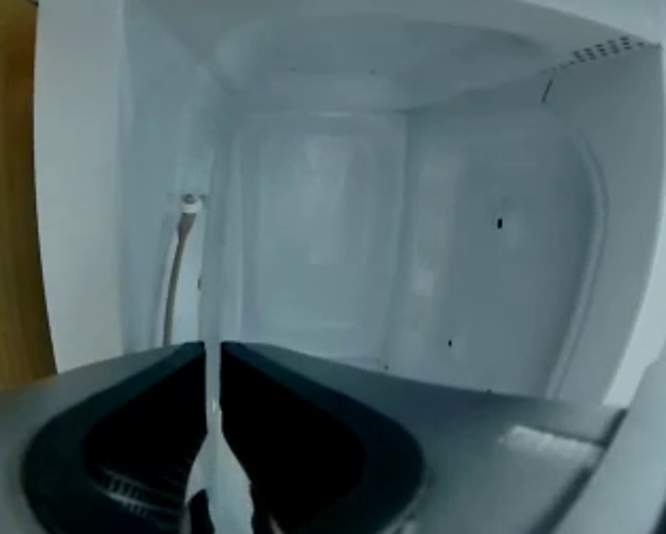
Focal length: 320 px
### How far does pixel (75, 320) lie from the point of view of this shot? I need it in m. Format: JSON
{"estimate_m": 0.078}

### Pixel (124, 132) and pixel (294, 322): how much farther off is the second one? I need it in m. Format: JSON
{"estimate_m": 0.201}

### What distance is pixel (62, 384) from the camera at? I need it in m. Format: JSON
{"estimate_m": 0.061}

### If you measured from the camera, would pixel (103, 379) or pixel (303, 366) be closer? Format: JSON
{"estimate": "pixel (103, 379)"}

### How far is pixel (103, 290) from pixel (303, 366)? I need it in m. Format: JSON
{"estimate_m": 0.061}

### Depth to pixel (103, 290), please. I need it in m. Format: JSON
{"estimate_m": 0.078}

